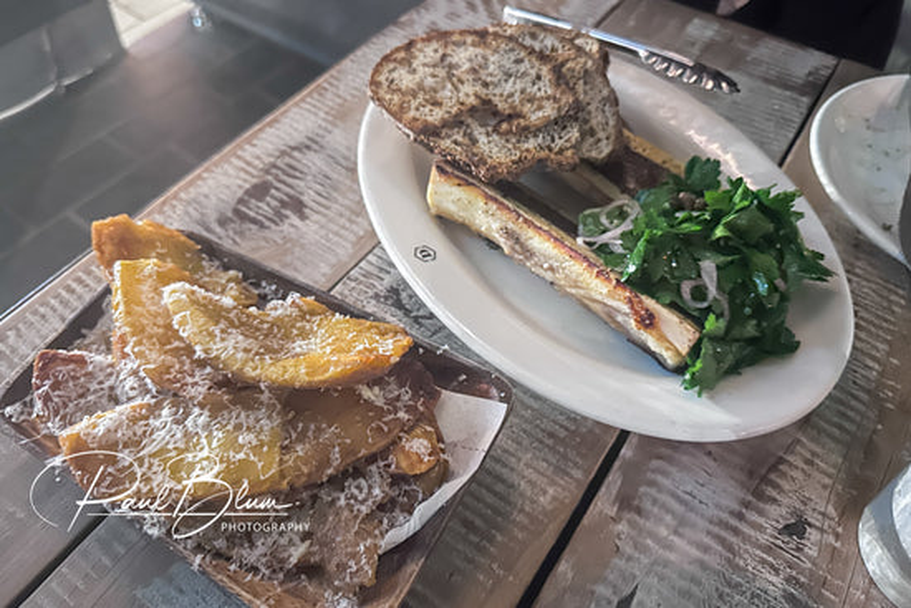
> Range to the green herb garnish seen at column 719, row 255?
49.6 centimetres
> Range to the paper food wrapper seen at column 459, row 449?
40.9 centimetres
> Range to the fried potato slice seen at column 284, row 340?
40.4 centimetres
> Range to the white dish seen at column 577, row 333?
52.1 centimetres
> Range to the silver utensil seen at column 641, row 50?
69.2 centimetres
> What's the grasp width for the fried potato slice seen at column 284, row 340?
3.9 centimetres
